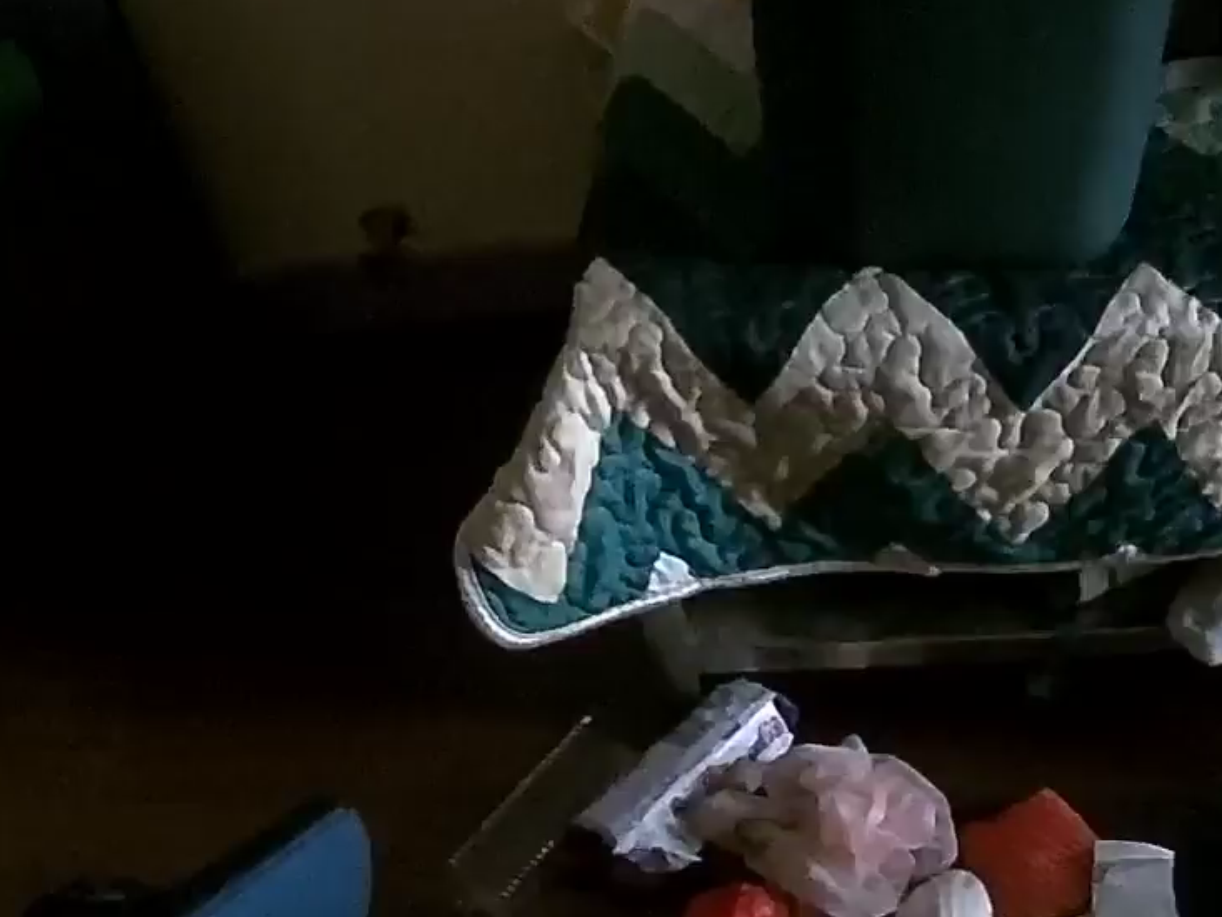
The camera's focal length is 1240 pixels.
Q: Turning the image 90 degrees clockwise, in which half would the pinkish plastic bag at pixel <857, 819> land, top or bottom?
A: Bottom.
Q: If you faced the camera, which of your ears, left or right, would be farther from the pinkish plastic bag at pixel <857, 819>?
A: Right.
